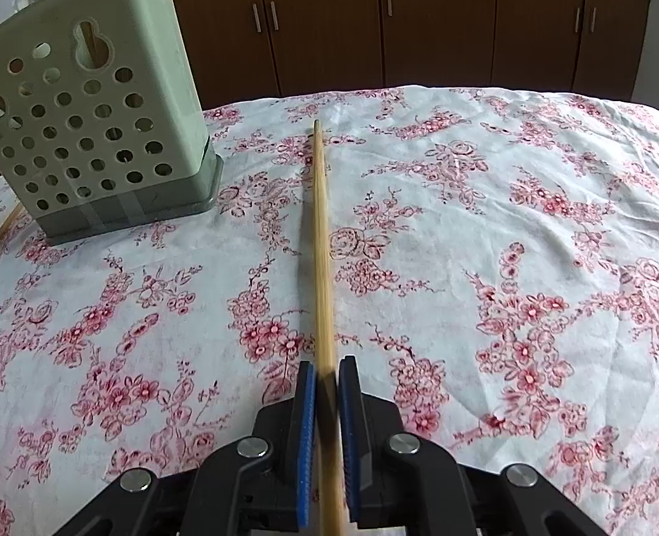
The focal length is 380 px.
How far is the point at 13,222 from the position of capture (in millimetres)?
234

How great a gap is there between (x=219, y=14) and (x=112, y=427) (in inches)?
51.63

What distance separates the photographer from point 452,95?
0.920 feet

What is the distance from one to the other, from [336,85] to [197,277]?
4.189ft

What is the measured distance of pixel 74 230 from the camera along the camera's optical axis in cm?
20.1

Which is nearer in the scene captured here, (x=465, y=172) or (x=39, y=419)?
(x=39, y=419)

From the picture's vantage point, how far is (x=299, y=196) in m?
0.20

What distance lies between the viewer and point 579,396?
0.365 ft

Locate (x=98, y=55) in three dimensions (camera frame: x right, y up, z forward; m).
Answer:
(-0.104, 0.097, 0.129)

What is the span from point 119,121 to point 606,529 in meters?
0.26

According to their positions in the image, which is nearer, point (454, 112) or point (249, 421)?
point (249, 421)

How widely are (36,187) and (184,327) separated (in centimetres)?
13.7

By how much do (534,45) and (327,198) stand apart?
141.8 centimetres

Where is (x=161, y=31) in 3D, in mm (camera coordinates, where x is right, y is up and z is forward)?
(-77, 109, 138)

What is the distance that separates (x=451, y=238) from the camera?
0.564ft

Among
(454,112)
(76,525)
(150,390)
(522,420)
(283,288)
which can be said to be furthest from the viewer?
(454,112)

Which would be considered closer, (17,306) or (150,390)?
(150,390)

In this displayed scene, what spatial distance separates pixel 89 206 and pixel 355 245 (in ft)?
0.51

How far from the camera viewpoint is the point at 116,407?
0.13m

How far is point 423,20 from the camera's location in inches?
42.01

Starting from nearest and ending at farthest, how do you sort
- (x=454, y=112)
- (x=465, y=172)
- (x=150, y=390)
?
(x=150, y=390), (x=465, y=172), (x=454, y=112)

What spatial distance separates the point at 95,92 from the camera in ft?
0.46

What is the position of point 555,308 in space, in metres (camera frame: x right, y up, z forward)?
(0.094, -0.016, 0.138)
